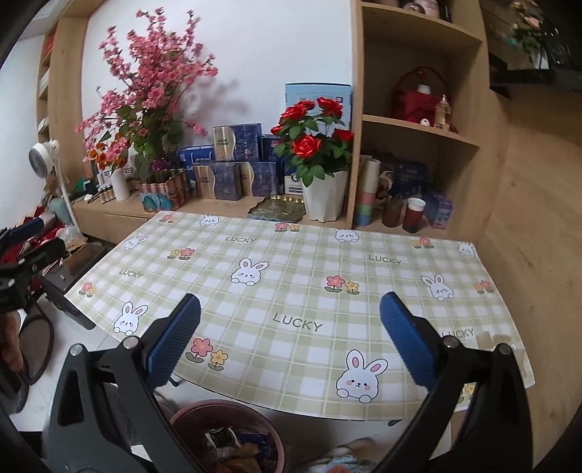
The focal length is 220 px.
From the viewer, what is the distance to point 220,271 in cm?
52.7

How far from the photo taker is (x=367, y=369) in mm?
310

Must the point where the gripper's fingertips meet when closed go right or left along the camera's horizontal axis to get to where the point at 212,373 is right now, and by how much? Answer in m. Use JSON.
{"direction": "left", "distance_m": 0.130}

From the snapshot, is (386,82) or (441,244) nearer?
(441,244)

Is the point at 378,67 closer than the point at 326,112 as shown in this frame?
No

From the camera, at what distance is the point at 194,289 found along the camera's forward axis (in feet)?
1.547

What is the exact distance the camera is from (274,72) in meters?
0.828

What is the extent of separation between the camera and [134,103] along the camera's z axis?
0.764 metres

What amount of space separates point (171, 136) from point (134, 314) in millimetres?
1039

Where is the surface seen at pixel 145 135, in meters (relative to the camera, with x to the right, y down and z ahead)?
(-0.780, -0.527, 0.931)

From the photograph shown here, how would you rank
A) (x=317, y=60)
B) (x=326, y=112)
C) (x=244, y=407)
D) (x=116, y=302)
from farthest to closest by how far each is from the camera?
(x=317, y=60)
(x=326, y=112)
(x=116, y=302)
(x=244, y=407)

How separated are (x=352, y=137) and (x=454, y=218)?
1.590 ft

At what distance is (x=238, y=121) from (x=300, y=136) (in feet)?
1.787

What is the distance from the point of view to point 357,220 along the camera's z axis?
29.76 inches

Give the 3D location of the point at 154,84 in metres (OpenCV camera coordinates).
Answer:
(-0.604, -0.661, 0.685)

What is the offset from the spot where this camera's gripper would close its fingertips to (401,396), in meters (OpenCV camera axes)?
(0.175, 0.223, 0.126)

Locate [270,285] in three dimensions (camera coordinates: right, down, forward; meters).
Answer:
(-0.045, 0.115, 0.490)

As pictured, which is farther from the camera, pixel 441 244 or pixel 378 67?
pixel 378 67

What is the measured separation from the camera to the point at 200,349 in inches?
13.41

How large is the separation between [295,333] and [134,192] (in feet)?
4.500

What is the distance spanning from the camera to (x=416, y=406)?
0.233 metres

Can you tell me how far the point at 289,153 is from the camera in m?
0.661

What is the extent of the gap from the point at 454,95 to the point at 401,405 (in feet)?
3.218

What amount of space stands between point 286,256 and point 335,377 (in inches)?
13.29

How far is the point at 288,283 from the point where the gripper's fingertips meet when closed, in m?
0.373

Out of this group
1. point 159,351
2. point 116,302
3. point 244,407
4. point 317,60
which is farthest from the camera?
point 317,60

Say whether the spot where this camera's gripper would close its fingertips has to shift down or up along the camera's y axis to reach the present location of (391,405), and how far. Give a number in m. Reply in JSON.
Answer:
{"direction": "down", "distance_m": 0.230}
